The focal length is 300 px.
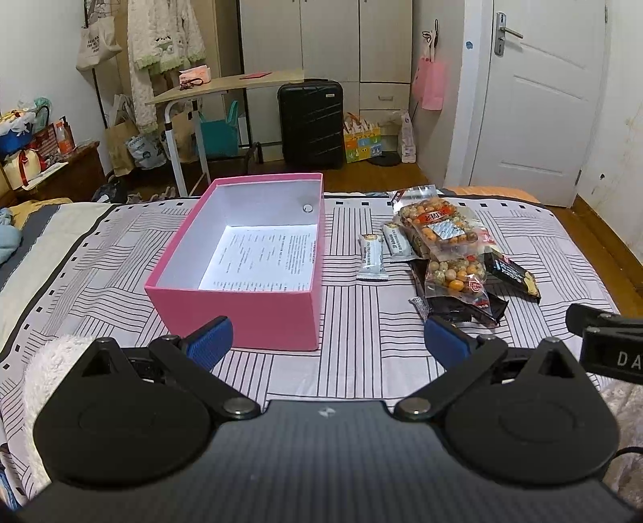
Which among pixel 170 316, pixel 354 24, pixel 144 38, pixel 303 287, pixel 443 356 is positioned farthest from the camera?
pixel 354 24

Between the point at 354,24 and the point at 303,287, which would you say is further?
the point at 354,24

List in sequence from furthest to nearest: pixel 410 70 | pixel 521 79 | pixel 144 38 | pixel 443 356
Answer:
pixel 410 70 > pixel 521 79 > pixel 144 38 > pixel 443 356

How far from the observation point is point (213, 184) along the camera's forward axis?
1.713 feet

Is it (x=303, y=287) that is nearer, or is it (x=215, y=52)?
(x=303, y=287)

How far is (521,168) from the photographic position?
1356 millimetres

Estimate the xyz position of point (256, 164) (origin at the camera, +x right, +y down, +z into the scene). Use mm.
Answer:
(-443, -543, 1888)

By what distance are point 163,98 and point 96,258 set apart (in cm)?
67.1

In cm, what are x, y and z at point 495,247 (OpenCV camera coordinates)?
(29.3, 0.1, 45.5)

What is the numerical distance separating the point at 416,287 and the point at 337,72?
1628 mm

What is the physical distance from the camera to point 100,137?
1436 millimetres

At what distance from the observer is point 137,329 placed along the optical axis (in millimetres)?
382

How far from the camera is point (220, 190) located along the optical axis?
53.5cm

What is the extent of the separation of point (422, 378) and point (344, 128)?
1719 millimetres

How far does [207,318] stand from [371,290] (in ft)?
0.782

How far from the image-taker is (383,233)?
542mm

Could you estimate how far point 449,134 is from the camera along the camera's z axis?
4.398 ft

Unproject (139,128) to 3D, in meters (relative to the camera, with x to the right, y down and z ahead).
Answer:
(-0.940, -0.606, 1.235)

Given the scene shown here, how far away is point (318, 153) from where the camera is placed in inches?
67.66

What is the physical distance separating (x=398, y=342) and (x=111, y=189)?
4.280 feet

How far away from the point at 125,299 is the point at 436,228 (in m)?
0.519

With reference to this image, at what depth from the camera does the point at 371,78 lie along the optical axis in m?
1.659

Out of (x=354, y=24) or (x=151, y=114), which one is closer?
(x=151, y=114)
